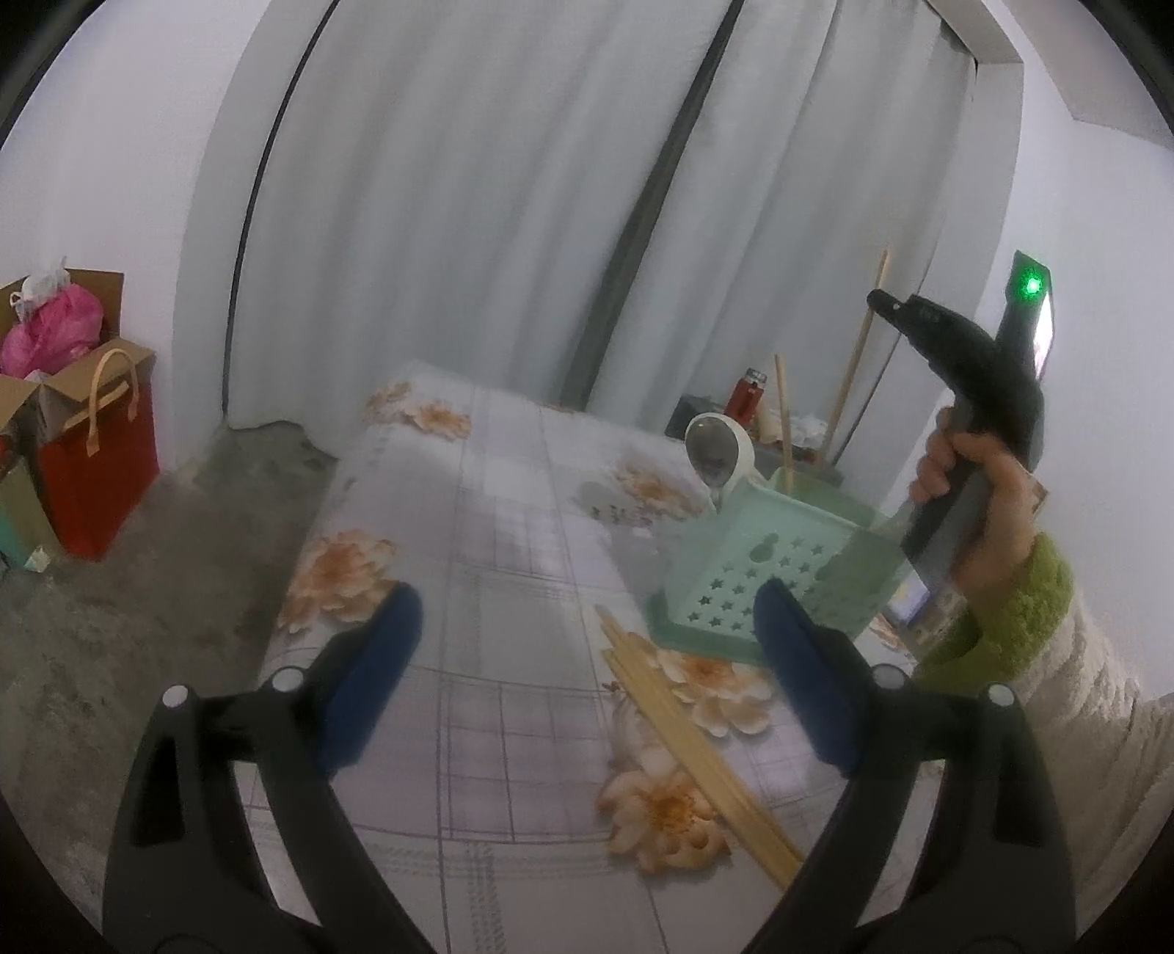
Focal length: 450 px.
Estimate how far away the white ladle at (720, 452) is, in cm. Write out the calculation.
True span ≈ 4.4 cm
Opposite edges: (692, 466), (750, 439)
Span in pixels = √((750 - 692)² + (466 - 439)²) = 64 px
Depth = focal length · true span / span in pixels = 450 · 4.4 / 64 = 30.9 cm
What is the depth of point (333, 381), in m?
1.041
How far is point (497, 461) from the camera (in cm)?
46.9
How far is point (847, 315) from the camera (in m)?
1.340
